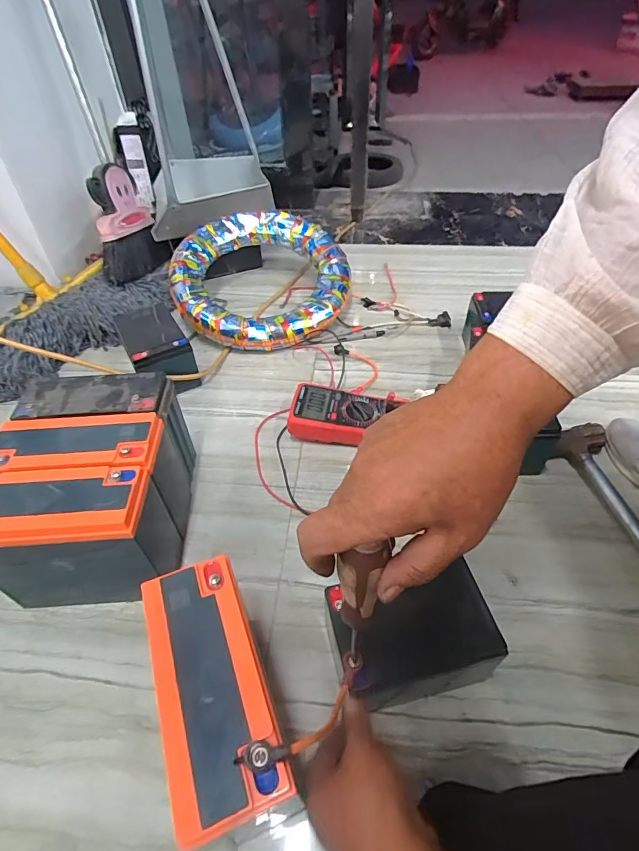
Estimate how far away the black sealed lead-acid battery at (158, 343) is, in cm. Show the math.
Endpoints: (142, 308), (178, 393)
True span: about 17.4 cm
Span in the image = sqrt((178 - 142)^2 + (393 - 308)^2) = 92 px
Focal length: about 440 px
Depth = focal length * true span / span in the image = 440 * 17.4 / 92 = 83.2 cm
